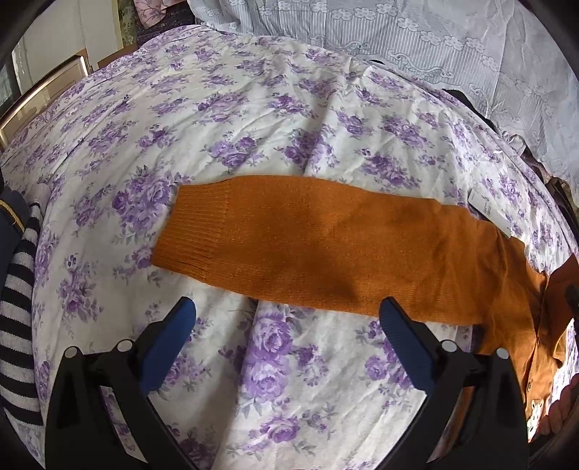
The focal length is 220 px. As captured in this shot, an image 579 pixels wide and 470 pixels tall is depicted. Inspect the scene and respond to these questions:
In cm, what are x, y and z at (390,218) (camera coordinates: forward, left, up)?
(16.0, -8.1, 1.5)

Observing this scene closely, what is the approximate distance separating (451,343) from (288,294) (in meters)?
0.091

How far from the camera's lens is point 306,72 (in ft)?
0.993

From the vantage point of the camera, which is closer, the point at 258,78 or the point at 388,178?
the point at 388,178

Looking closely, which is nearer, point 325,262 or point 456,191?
point 325,262

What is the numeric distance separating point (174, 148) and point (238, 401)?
0.214 meters

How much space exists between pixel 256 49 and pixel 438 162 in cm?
45.1

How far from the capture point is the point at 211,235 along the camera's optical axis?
142mm

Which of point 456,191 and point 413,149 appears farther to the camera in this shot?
point 413,149

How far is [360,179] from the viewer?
187 millimetres

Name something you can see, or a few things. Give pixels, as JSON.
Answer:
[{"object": "white paper tag", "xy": [488, 213]}]

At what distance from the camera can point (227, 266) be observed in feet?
0.437

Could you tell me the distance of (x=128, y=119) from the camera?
8.36 inches

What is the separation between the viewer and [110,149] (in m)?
0.182

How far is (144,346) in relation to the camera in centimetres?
6.4

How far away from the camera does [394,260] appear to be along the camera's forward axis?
14.3 cm

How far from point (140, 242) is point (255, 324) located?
0.330 feet

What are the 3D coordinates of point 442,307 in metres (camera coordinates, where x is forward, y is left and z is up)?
(0.128, -0.114, -0.051)
